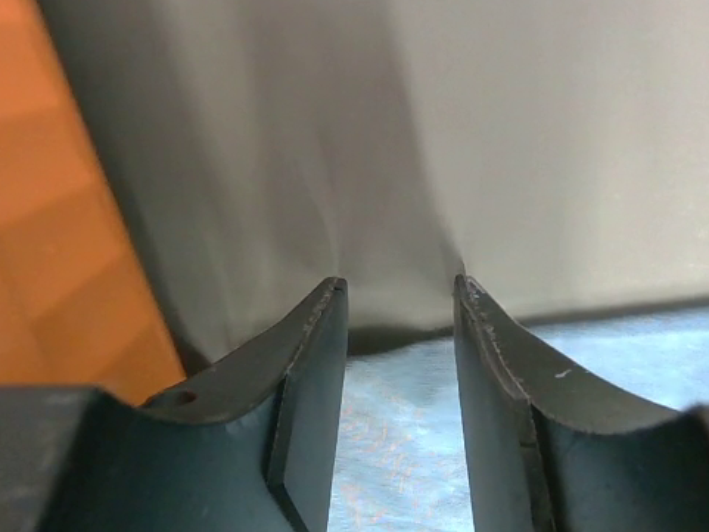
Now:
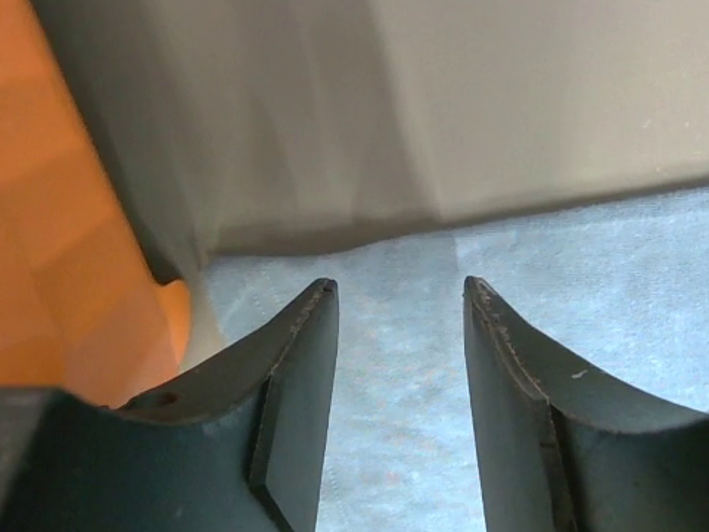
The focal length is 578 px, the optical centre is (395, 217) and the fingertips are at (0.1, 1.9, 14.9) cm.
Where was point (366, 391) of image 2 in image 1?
[399, 491]
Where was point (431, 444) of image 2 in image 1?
out of view
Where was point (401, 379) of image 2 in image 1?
[437, 481]
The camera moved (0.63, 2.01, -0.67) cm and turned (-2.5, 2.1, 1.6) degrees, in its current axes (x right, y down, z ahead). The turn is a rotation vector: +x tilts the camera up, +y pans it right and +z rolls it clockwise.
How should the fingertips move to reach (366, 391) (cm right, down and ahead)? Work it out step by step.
In image 1: (399, 491)
Lens distortion: small
Corrected for the turn = (399, 491) rotated by (2.5, -2.1, -1.6) degrees = (385, 461)
Disparity in y = 461 − 391 = 70 px
Pixels from centre = 461 − 217 = 244 px
Depth = (focal length × move down − pixels from centre × move ahead) / disparity = (578 × 2.01 − 244 × (-0.67)) / 70 = (1161.78 − (-163.48)) / 70 = 1325.26 / 70 = 18.9 cm
Right of the camera = (x − centre x) × depth / focal length = (366 − 395) × 18.9 / 578 = -0.9 cm
Down from the camera = (y − centre y) × depth / focal length = (391 − 217) × 18.9 / 578 = 5.7 cm
From the fingertips = (right, down, depth) − fingertips = (-0.9, 5.7, 18.9) − (0.1, 1.9, 14.9) = (-1.0, 3.8, 4.0) cm
Would closing now pinch that exact spot? no
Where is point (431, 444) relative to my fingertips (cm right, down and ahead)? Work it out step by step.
In image 1: out of view, so can't triangulate
Depth ≈ 19.0 cm
Right of the camera = (x − centre x) × depth / focal length = (431 − 395) × 19.0 / 578 = 1.2 cm
Down from the camera = (y − centre y) × depth / focal length = (444 − 217) × 19.0 / 578 = 7.5 cm
From the fingertips = (right, down, depth) − fingertips = (1.2, 7.5, 19.0) − (0.1, 1.9, 14.9) = (1.1, 5.6, 4.1) cm
Would closing now pinch that exact spot? no
